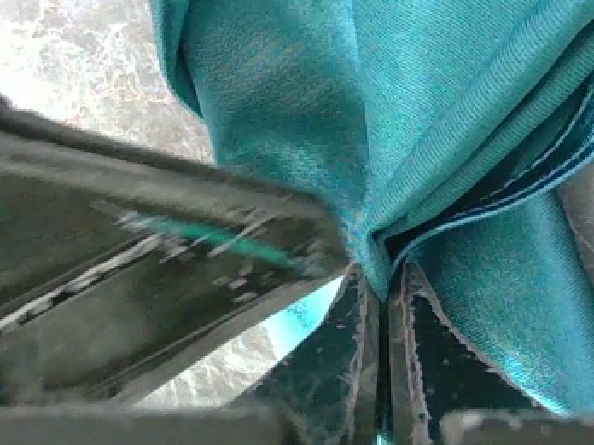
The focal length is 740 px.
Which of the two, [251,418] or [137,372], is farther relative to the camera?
[137,372]

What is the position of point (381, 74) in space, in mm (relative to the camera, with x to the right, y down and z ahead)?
(17, -30, 145)

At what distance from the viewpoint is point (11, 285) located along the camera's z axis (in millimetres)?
141

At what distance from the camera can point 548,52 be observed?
0.11 meters

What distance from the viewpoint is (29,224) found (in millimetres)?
139

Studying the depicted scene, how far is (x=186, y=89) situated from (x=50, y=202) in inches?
2.36

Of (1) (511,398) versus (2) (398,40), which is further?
(2) (398,40)

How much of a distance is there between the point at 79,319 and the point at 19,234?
19 millimetres

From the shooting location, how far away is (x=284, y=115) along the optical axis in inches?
6.81

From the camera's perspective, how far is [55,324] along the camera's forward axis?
0.14 meters

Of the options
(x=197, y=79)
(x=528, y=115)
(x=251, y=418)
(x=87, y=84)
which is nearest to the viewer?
(x=251, y=418)

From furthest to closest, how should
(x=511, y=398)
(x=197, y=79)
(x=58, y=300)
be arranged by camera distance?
(x=197, y=79) → (x=58, y=300) → (x=511, y=398)

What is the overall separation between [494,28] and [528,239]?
0.04 m

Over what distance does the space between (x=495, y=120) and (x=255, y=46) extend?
2.75 inches

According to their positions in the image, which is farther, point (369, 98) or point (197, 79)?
point (197, 79)

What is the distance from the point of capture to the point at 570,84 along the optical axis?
0.12 m

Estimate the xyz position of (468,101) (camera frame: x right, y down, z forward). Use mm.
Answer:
(30, -21, 126)

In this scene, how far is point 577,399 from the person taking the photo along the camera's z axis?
0.14 metres

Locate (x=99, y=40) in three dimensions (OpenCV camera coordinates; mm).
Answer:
(-66, -62, 259)

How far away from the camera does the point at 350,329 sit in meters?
0.11

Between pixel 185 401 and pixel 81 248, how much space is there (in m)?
0.17

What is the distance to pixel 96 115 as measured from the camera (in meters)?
0.28
